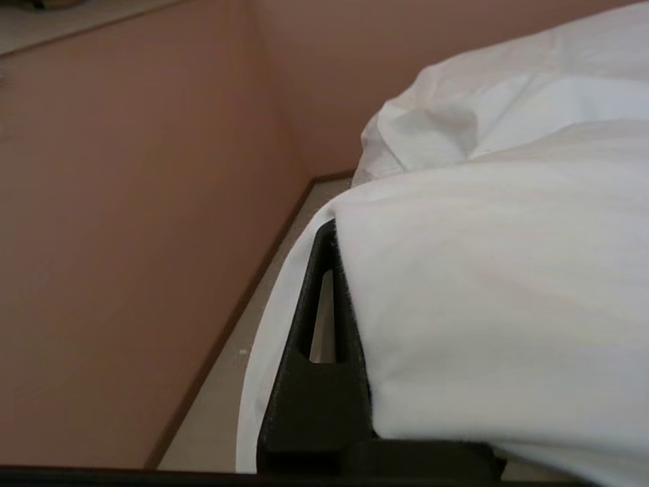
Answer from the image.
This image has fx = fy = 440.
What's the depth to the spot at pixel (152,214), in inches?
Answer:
~51.7 in
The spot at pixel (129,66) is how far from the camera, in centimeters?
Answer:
~127.3 cm
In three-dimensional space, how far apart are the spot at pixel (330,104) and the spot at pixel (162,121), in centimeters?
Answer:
~90.7 cm
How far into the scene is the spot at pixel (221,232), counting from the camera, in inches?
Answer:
~63.2 in
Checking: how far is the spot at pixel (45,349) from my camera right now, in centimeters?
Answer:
~98.9 cm
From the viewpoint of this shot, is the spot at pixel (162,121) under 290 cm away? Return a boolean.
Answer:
True
